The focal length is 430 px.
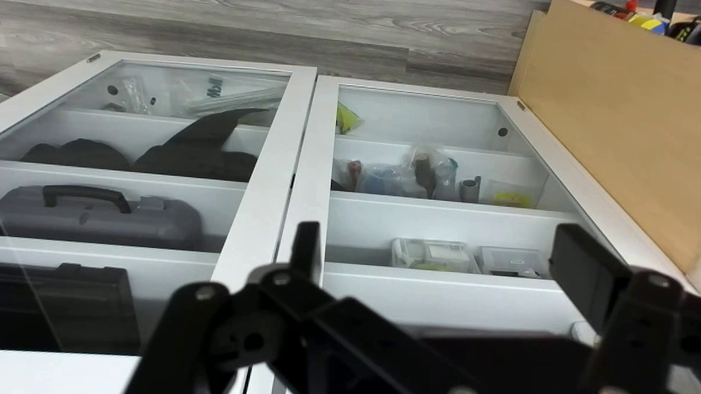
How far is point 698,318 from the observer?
11.0cm

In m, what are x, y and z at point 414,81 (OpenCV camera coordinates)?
(0.211, -0.381, 1.410)

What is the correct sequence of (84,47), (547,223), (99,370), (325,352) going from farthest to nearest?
(84,47) > (547,223) > (99,370) > (325,352)

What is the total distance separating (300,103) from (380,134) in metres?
0.365

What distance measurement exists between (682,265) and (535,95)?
2.247 feet

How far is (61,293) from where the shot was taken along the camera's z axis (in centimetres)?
58.7

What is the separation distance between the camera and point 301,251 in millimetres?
132

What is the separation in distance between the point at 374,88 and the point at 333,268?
2.539 ft

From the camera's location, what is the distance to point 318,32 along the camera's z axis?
1325mm

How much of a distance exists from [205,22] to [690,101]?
4.028 ft

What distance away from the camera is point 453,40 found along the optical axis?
4.385 ft

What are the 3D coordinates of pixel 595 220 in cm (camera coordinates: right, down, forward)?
(44.0, 4.2, 76.9)

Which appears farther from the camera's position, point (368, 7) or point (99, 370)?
point (368, 7)

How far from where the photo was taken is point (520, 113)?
1.219 m

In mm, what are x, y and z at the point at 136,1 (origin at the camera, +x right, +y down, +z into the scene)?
(-631, -578, 1279)

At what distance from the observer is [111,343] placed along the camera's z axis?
2.151 ft

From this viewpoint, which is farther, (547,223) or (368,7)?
(368,7)

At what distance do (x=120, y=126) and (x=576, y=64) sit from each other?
109.5 centimetres

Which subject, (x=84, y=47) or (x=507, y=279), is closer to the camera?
(x=507, y=279)

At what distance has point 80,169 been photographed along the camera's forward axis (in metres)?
0.794

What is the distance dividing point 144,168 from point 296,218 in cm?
44.0

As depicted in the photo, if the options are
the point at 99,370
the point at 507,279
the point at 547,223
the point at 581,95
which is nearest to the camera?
the point at 99,370

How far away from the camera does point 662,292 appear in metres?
0.110
